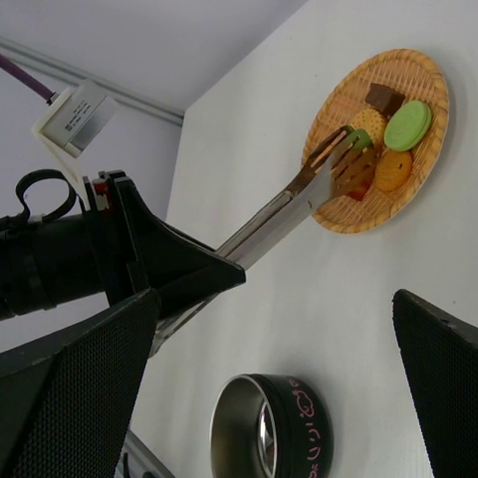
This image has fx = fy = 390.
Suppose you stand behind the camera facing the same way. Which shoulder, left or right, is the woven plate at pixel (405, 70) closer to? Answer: Right.
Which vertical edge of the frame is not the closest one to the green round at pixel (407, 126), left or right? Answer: Left.
